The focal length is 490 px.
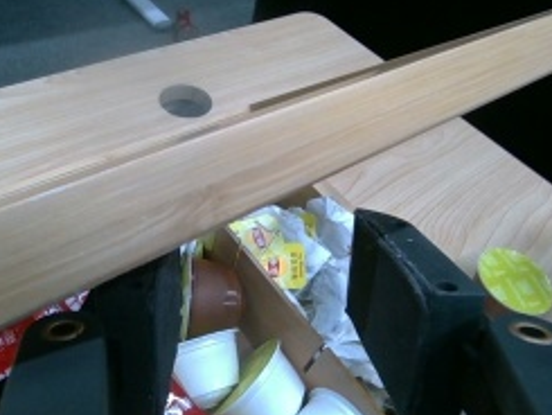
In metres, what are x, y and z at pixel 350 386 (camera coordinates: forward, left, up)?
(0.236, -0.035, -0.085)

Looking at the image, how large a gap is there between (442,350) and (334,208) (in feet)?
0.737

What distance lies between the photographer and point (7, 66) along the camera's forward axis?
1.393 metres

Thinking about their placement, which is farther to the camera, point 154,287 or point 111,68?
point 111,68

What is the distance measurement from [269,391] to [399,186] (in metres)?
0.256

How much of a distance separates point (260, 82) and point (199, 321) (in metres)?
0.312

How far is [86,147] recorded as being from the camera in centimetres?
38.7

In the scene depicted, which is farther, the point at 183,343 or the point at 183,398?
the point at 183,343

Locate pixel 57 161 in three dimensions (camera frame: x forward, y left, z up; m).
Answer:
(0.370, 0.173, 0.037)

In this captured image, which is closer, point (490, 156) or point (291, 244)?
point (291, 244)

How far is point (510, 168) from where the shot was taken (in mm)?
500

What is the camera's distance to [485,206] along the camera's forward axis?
0.453 meters

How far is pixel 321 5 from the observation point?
128.5cm

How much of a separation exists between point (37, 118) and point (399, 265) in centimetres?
39.2

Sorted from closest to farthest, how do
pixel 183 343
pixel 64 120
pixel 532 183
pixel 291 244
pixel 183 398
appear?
pixel 183 398
pixel 183 343
pixel 291 244
pixel 64 120
pixel 532 183

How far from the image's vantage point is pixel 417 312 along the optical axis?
0.076 m

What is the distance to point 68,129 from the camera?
39.5 centimetres

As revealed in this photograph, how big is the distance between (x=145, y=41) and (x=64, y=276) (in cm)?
172.9

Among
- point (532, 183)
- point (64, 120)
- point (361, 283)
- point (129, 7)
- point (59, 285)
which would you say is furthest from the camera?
point (129, 7)

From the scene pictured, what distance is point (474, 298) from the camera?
75 mm

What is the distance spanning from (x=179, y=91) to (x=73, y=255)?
0.417m

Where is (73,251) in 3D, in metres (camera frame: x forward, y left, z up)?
(0.065, 0.028, -0.006)

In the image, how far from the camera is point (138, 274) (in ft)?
0.242
